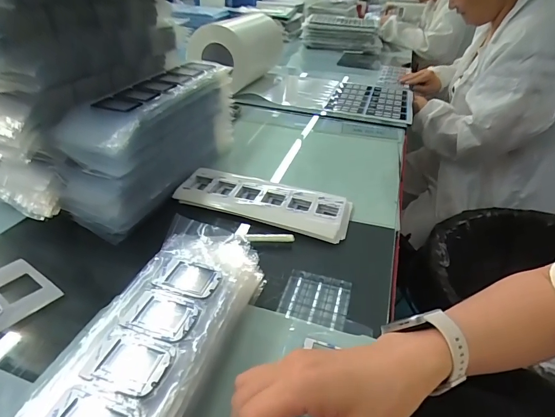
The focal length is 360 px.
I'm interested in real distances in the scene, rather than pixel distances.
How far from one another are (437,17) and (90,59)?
2.154 m

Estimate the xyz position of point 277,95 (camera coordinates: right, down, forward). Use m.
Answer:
(-0.001, -0.329, 1.049)

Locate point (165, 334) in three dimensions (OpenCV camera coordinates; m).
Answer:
(-0.081, 0.092, 0.261)

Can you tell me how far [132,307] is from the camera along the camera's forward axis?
27.9 cm

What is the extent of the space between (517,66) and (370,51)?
0.904m

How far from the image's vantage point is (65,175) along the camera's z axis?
0.416m

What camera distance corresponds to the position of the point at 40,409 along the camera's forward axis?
0.705 ft

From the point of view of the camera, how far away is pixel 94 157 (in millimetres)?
398

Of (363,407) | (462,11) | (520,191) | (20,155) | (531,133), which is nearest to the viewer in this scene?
(363,407)

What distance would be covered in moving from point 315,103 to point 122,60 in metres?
0.707

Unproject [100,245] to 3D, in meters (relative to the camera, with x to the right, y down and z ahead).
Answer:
(-0.236, 0.050, 0.481)

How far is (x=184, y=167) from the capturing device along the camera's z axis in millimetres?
534

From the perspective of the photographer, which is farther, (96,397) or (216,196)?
(216,196)

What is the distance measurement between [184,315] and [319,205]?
0.888ft

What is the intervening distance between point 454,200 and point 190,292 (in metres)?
0.904

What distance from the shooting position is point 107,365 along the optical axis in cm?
23.9

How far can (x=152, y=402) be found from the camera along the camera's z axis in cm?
22.0

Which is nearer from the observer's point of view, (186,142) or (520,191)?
(186,142)

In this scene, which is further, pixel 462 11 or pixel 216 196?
pixel 462 11

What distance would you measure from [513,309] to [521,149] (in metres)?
0.762

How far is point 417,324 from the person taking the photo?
0.871 ft

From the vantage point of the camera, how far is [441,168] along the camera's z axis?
3.331 feet

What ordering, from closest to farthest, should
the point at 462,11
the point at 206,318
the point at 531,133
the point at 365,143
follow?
the point at 206,318
the point at 365,143
the point at 531,133
the point at 462,11
